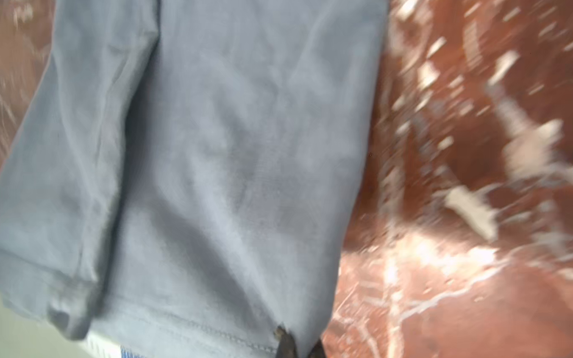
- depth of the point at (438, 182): 13.3 cm.
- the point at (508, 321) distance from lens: 13.0 cm.
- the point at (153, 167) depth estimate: 14.9 cm.
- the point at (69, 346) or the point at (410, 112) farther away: The point at (69, 346).
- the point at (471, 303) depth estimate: 13.6 cm.
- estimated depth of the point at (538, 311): 12.3 cm.
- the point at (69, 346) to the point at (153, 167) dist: 37.7 cm.
